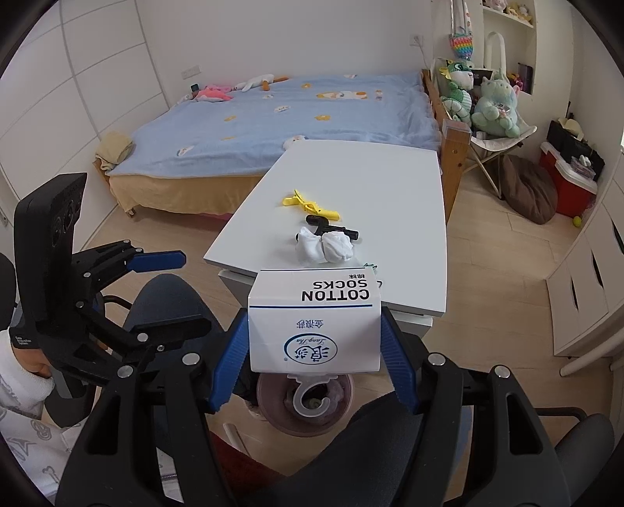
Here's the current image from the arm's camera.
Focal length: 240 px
Question: Compare the depth of the point at [145, 158] and the bin at pixel [272, 409]; which is closer to the camera?
Answer: The bin at pixel [272, 409].

Question: Find the depth of the point at [134, 105].
Answer: 144.4 centimetres.

Question: In this picture, how far from the camera is the point at [371, 102]?
Answer: 93.7 centimetres.

Question: Does the point at [360, 139] fall at a range of less than 100 centimetres from the camera?
Answer: Yes.

Question: How far off is the bin at pixel [272, 409] from the point at [134, 105]?
Answer: 252.4 centimetres.

Question: How much distance separates the camera from the point at [500, 163]?
Answer: 96.6 centimetres.

Question: is the point at [373, 229] closer than 70 centimetres to the camera
Answer: Yes.

Question: What's the depth of the point at [238, 391] in this frame?
Answer: 46.0 centimetres.

